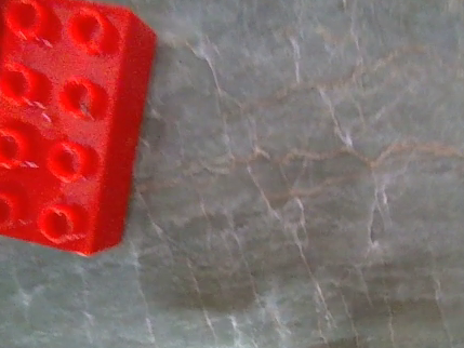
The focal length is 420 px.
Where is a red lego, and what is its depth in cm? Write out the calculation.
Position in the image: (76, 56)
Endpoints: (41, 243), (85, 0)
Size in pixels = √((85 − 41)² + (243 − 0)²) = 247 px
Physical size ≈ 6.2 cm
Distance from the camera = focal length × physical size ÷ size in pixels = 420 × 6.2 ÷ 247 = 10.5 cm
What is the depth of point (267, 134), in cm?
12.2
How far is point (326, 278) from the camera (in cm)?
12.6
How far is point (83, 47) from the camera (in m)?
0.101
